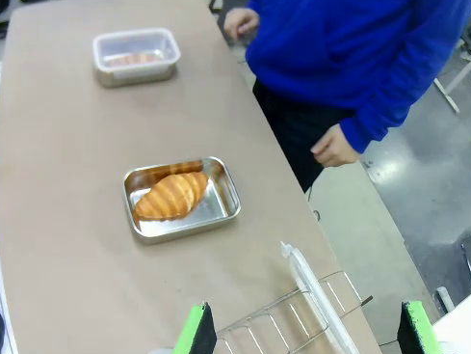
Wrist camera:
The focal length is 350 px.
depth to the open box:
25 in
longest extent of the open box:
8 in
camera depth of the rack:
22 in
